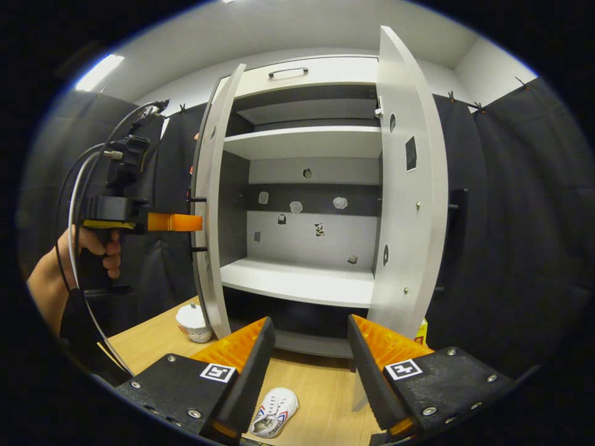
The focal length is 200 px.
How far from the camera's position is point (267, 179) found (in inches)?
21.65

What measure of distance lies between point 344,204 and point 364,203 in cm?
5.4

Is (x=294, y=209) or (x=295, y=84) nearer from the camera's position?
(x=295, y=84)

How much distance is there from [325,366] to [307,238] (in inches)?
15.06

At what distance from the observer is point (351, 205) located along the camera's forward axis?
0.50m

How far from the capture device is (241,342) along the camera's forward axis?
0.293 ft

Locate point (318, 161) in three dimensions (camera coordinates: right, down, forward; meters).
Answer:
(0.055, -0.187, 0.510)

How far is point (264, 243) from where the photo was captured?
57.6 cm

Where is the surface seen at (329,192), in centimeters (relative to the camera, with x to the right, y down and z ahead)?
(8.4, -9.2, 51.3)

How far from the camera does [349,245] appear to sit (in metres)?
0.52

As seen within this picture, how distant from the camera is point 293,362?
0.34 metres

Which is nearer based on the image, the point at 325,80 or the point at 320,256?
the point at 325,80

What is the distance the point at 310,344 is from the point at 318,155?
54.6 centimetres

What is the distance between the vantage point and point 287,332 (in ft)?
1.48

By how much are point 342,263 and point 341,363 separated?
12.01 inches

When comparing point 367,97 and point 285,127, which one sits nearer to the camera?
point 367,97

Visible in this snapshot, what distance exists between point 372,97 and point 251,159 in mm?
379

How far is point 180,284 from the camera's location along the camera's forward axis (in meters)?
0.63

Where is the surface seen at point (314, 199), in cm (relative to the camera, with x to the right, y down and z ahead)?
(4.5, -7.3, 52.4)

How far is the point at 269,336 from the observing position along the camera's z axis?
111 mm

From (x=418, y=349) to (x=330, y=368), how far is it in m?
0.39
